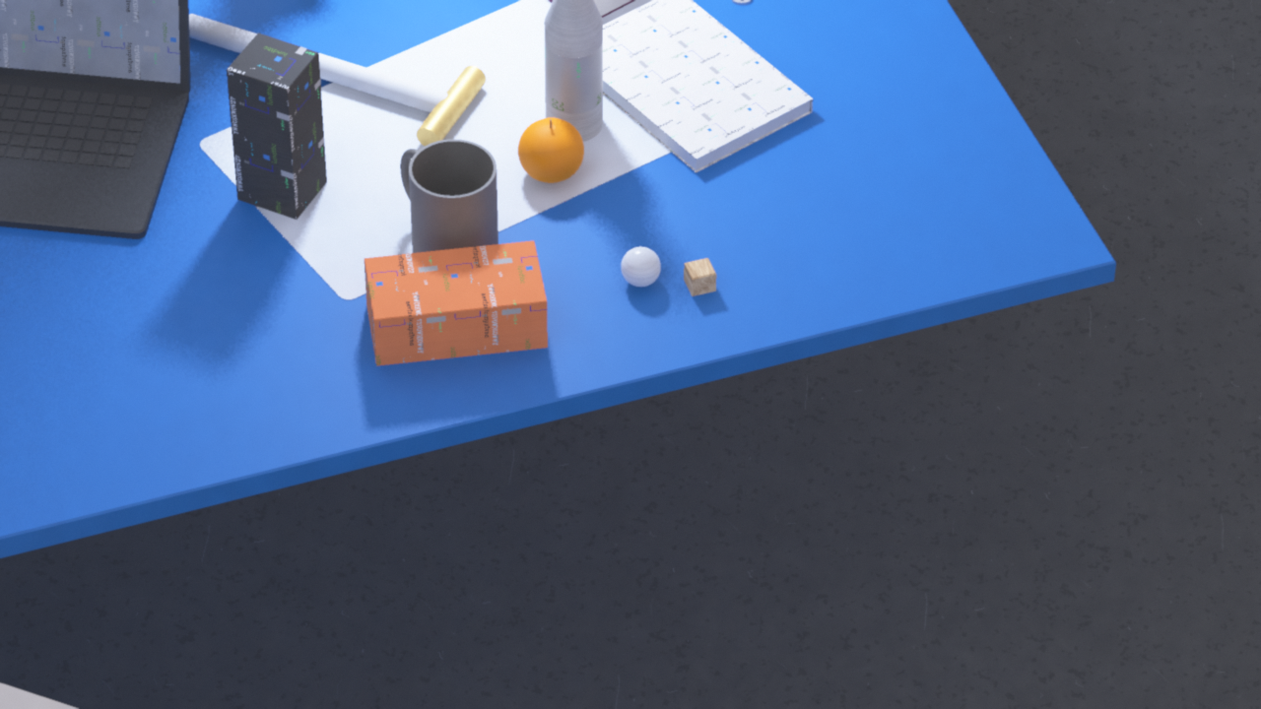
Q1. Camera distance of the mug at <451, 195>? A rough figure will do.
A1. 4.1 m

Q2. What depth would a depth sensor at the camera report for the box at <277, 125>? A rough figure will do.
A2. 4.0 m

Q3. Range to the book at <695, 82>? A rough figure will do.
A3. 4.2 m

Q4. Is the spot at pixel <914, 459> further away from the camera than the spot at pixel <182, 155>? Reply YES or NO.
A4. YES

